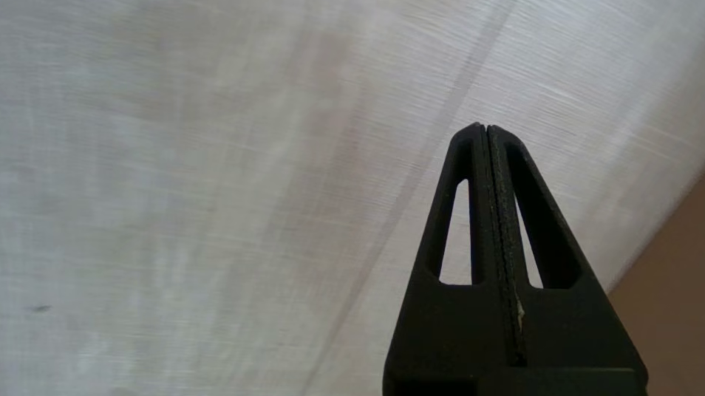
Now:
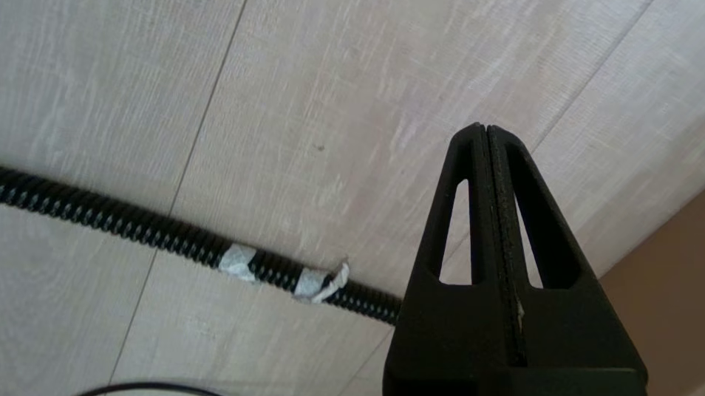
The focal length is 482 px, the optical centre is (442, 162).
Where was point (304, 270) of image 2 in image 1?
out of view
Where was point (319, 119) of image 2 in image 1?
[15, 276]
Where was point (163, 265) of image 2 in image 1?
out of view
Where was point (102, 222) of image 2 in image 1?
out of view
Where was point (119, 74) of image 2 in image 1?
out of view
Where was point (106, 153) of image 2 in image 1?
out of view
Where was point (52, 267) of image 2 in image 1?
out of view
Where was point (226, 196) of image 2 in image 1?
out of view
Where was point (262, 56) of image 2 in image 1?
out of view
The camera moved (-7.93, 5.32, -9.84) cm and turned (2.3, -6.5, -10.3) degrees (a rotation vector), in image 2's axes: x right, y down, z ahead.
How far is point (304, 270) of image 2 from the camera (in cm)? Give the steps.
In image 1: out of view, so can't triangulate
Depth by eye ~ 37.3 cm
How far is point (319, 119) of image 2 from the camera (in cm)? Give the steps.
In image 1: (15, 276)
Lens distortion: small
Without the rotation = (15, 276) rotated by (-2.3, 6.5, 10.3) degrees = (88, 218)
Parallax in x = 88 - 319 = -231 px
Pixels from centre = 88 - 442 = -354 px
Depth = (focal length * move right - pixels from centre * move ahead) / parallax = (482 * (-7.93) - (-354) * (-9.84)) / (-231) = (-3822.26 - 3483.36) / (-231) = -7305.62 / (-231) = 31.6 cm
